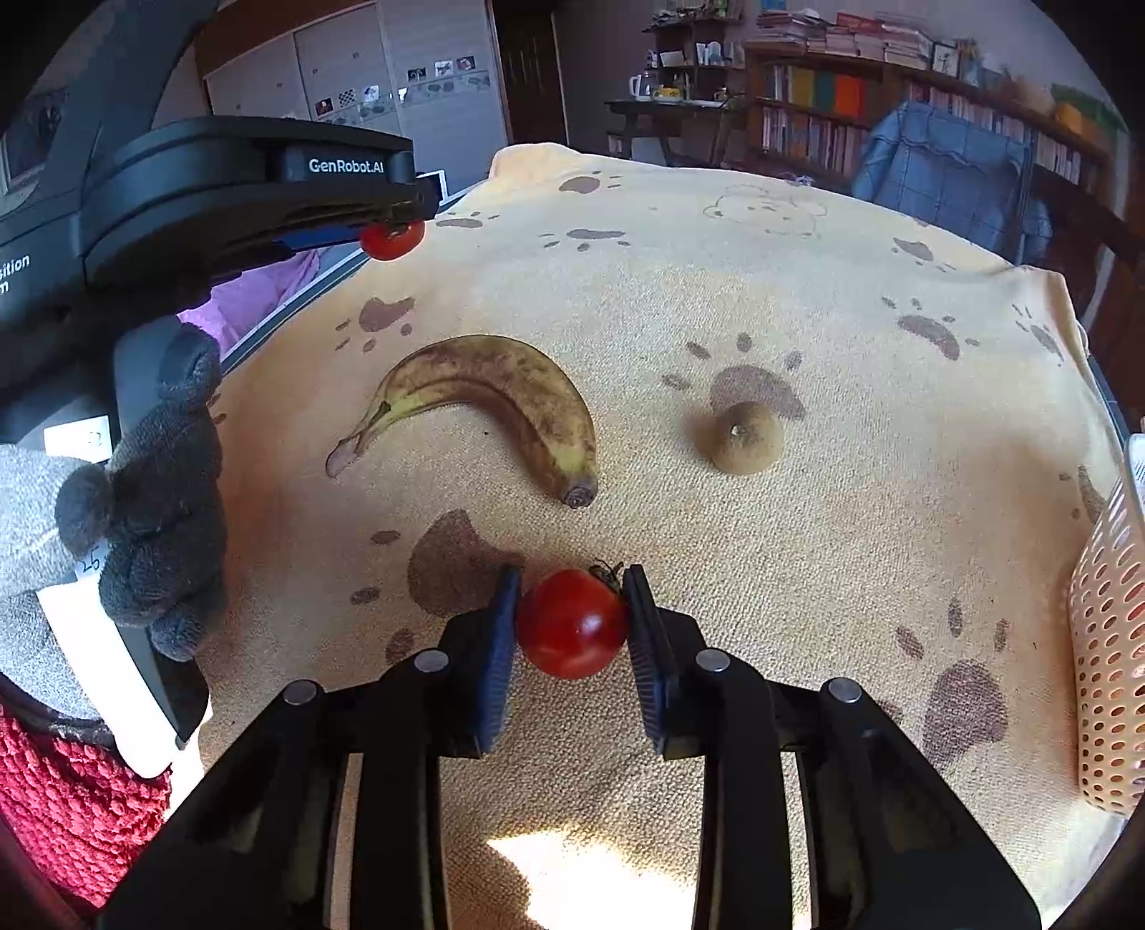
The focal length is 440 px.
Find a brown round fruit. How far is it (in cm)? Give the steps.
Location: (745, 448)
Endpoints: (742, 400), (742, 475)
Apparent size = 475 - 400 = 75 px
Actual size ≈ 2.6 cm
Distance from the camera = focal length * actual size / apparent size = 440 * 2.6 / 75 = 15.3 cm
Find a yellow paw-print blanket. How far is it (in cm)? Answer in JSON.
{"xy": [824, 301], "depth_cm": 21.5}
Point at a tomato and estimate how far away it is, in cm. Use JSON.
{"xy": [573, 624], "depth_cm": 10.1}
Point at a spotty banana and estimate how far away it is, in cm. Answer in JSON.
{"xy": [502, 401], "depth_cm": 17.0}
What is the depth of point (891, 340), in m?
0.190
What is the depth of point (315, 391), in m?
0.225
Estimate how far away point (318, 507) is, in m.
0.171
